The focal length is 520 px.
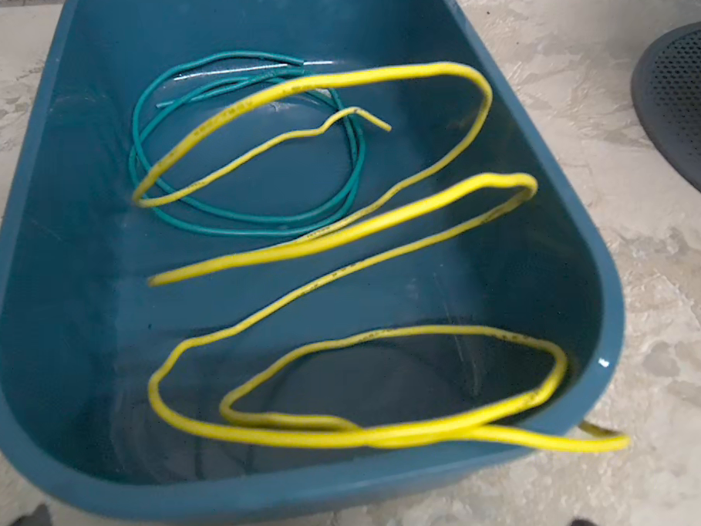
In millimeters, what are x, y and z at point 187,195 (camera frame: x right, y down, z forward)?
(-78, -30, 239)

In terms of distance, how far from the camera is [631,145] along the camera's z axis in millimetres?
277

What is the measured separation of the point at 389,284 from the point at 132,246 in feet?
0.37

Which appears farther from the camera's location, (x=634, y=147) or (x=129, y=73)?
(x=634, y=147)

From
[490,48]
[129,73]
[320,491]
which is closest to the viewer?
[320,491]

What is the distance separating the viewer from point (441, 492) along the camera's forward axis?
17.1 centimetres

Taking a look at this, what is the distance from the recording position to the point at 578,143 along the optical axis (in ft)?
0.91

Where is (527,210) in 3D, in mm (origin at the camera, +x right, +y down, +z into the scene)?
(56, -16, 173)

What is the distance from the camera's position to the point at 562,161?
0.27 metres

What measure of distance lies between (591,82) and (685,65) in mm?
57

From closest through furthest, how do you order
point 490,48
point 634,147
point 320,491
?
point 320,491 → point 634,147 → point 490,48

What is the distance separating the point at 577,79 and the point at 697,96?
0.06 meters

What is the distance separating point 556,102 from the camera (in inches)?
11.64

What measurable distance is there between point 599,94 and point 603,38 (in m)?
0.06

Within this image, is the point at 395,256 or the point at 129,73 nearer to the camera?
the point at 395,256

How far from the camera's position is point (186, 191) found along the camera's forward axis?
0.783ft

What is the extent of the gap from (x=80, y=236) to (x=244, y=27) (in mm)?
153

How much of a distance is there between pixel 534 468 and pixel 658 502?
3.8 cm

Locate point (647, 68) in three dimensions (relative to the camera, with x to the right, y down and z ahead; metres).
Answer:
(0.169, -0.105, 0.312)

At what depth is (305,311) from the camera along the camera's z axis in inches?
8.14

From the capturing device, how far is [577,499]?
0.17 metres

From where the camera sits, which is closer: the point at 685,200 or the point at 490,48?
the point at 685,200

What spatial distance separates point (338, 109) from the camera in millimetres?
276
